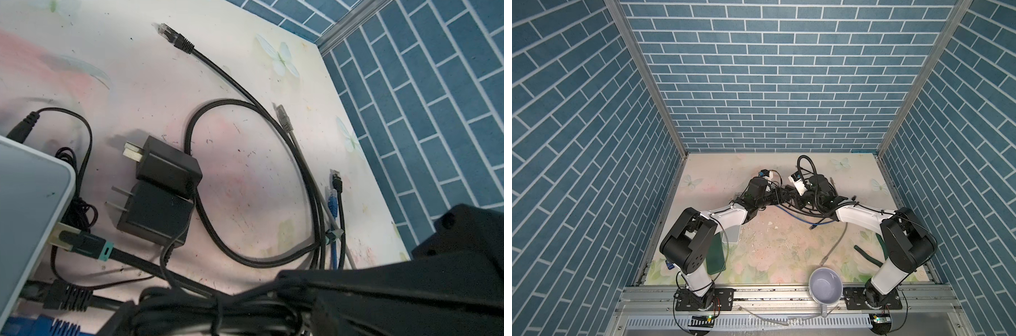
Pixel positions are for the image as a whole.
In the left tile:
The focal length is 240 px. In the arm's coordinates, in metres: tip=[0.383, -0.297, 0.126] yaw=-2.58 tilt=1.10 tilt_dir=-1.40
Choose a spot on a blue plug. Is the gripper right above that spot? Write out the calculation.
Blue plug: pixel (47, 333)
Where the gripper would land: (220, 309)
Error right in the image ≈ -0.046 m
Error up in the image ≈ -0.009 m
Image right, in the arm's axes = (cos(yaw), sin(yaw)) = (cos(-2.58), sin(-2.58)) = (-0.846, -0.533)
Image up, in the arm's axes = (-sin(yaw), cos(yaw)) = (0.533, -0.846)
Move = error right × image right + error up × image up = -0.046 × (-0.846, -0.533) + (-0.009) × (0.533, -0.846) = (0.034, 0.032) m
Goal = tip + move = (0.383, -0.297) + (0.034, 0.032) = (0.417, -0.265) m
Distance to move = √(0.034² + 0.032²) = 0.047 m
Lined up (within 0.02 m)? 0.047 ≥ 0.02, so no
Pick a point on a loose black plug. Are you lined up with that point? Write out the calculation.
Loose black plug: pixel (175, 37)
Where the gripper would land: (220, 309)
Error right in the image ≈ 0.004 m
Error up in the image ≈ 0.275 m
Image right, in the arm's axes = (cos(yaw), sin(yaw)) = (cos(-2.58), sin(-2.58)) = (-0.846, -0.533)
Image up, in the arm's axes = (-sin(yaw), cos(yaw)) = (0.533, -0.846)
Move = error right × image right + error up × image up = 0.004 × (-0.846, -0.533) + 0.275 × (0.533, -0.846) = (0.143, -0.235) m
Goal = tip + move = (0.383, -0.297) + (0.143, -0.235) = (0.526, -0.532) m
Distance to move = √(0.143² + (-0.235)²) = 0.275 m
Lined up (within 0.02 m)? 0.275 ≥ 0.02, so no
